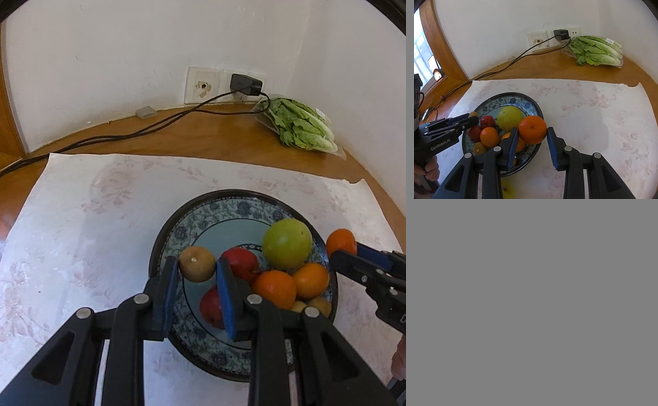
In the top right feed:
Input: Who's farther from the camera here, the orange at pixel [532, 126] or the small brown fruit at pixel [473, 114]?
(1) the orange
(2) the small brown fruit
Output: (2)
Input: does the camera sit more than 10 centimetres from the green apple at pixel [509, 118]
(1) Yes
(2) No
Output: (1)
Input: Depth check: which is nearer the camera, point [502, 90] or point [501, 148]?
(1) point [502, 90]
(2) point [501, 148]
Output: (2)
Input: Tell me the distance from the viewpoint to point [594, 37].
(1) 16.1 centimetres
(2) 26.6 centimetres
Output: (2)
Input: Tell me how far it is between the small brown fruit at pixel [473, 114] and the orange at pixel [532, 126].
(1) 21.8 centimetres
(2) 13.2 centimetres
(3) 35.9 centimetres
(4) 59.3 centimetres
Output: (2)
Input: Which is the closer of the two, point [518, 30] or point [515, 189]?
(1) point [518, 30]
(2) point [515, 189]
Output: (2)
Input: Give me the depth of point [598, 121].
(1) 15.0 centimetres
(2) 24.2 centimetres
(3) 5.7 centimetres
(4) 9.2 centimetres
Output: (1)
